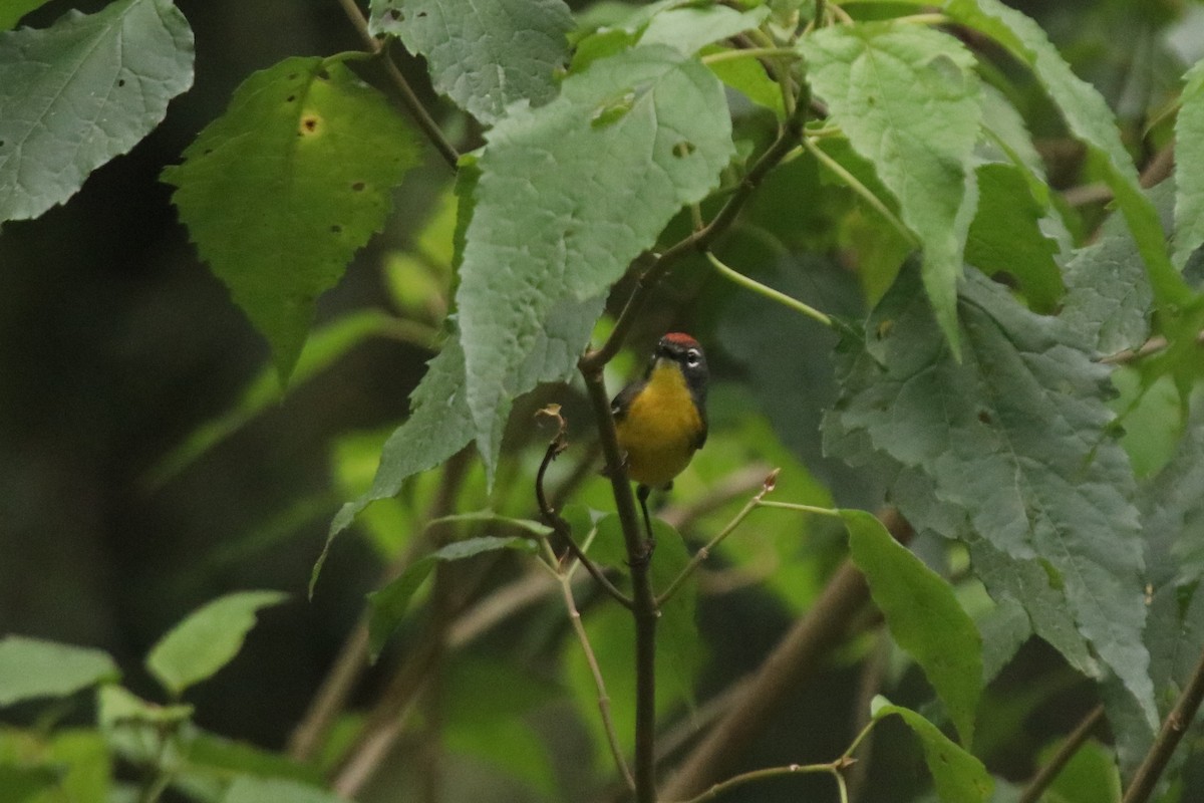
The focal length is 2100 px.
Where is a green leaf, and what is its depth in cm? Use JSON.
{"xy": [1012, 453], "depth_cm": 92.0}
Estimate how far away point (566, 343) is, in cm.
89.3
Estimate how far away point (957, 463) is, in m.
0.917
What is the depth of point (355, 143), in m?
1.050
